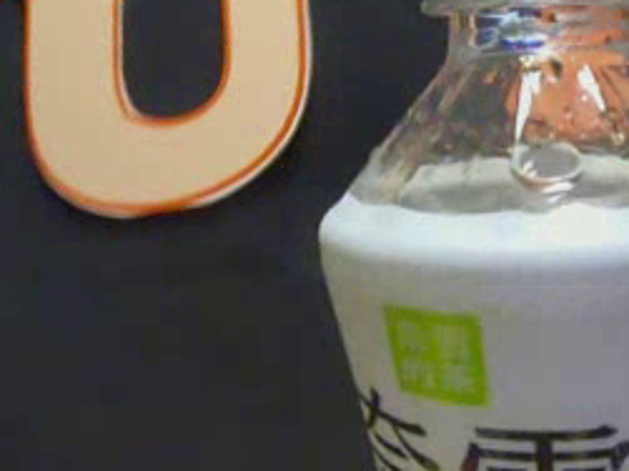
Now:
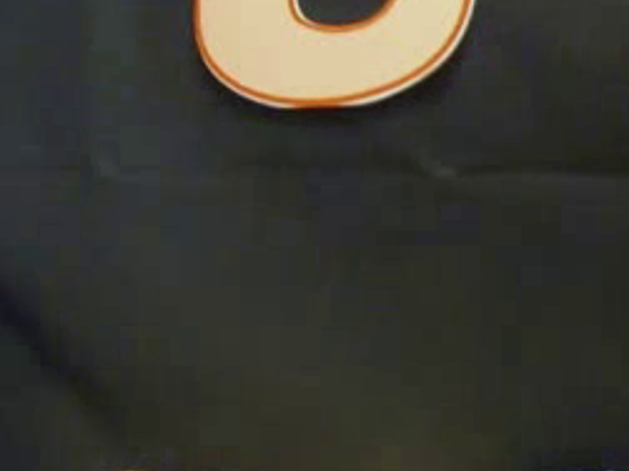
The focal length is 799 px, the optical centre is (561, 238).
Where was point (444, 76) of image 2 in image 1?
[290, 159]
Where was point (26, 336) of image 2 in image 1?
out of view
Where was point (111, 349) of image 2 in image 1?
out of view
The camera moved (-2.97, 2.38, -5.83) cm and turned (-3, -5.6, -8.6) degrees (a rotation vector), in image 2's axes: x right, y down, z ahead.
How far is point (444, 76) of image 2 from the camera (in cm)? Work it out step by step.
Match in image 1: (290, 159)
Lens distortion: too large to triangulate
Depth ≈ 57.0 cm
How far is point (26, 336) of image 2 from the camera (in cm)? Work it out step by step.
Match in image 1: out of view, so can't triangulate
Depth ≈ 59.8 cm
